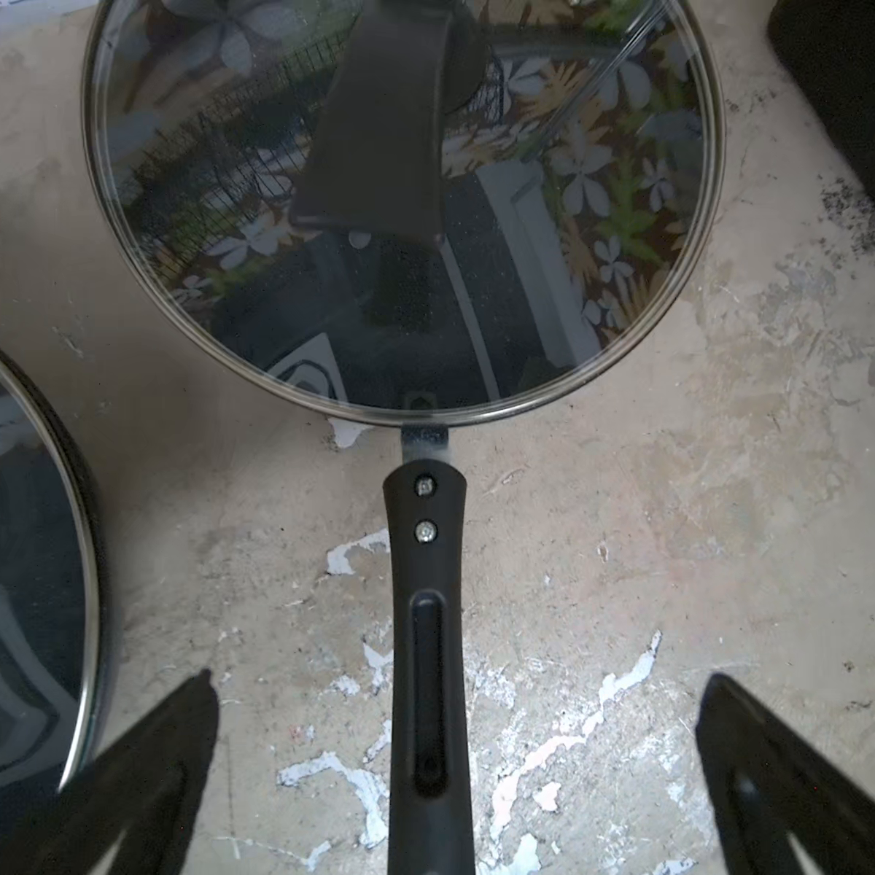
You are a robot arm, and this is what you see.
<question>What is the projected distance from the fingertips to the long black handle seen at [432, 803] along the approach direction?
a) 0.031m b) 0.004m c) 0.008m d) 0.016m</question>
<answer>a) 0.031m</answer>
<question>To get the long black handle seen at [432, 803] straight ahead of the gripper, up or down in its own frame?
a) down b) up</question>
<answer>a) down</answer>
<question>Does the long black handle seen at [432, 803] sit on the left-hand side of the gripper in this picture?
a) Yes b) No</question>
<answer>a) Yes</answer>
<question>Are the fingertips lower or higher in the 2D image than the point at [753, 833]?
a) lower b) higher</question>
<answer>b) higher</answer>
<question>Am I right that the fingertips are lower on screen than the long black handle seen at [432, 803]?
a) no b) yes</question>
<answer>a) no</answer>
